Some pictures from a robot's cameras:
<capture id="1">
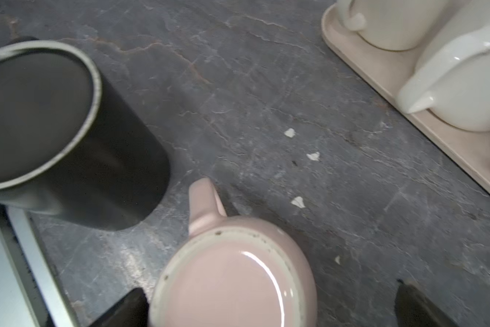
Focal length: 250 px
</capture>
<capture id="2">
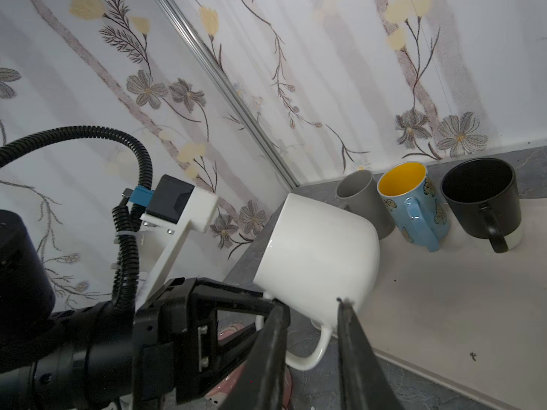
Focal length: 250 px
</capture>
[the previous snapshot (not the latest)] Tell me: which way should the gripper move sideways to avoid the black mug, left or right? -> right
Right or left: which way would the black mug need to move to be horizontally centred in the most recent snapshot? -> left
